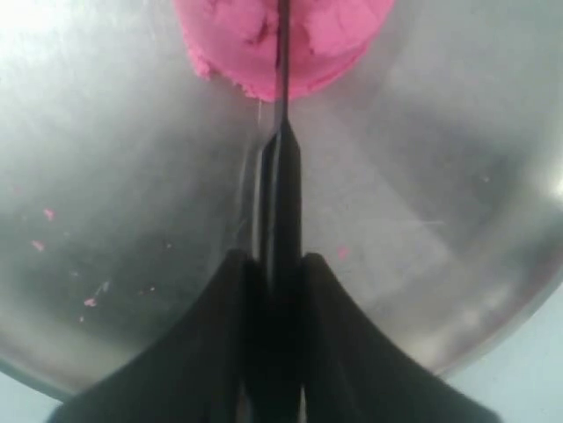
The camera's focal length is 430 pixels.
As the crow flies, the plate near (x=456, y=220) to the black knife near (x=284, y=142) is 7.4 cm.
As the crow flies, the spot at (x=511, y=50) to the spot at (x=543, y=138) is 3.1 cm.
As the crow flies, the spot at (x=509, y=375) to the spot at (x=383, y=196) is 7.7 cm.
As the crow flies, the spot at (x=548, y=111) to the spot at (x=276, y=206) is 10.5 cm.
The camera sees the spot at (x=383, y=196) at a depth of 14.3 cm.
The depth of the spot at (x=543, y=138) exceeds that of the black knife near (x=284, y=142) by 4.2 cm.
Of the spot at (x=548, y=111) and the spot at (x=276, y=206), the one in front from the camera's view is the spot at (x=276, y=206).
